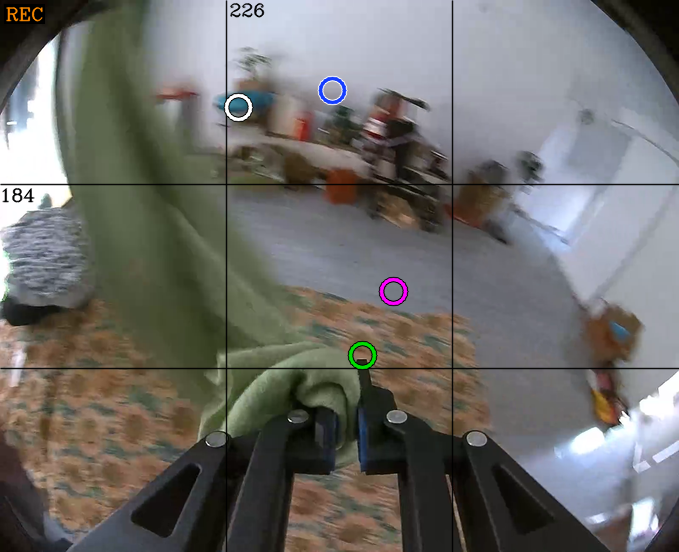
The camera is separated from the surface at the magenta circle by 144cm.
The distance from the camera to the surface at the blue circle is 160cm.
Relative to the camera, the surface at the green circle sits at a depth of 45cm.
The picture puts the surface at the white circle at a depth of 136cm.
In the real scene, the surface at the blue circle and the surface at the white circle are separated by 74cm, point to point.
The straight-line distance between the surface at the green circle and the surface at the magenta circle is 103cm.
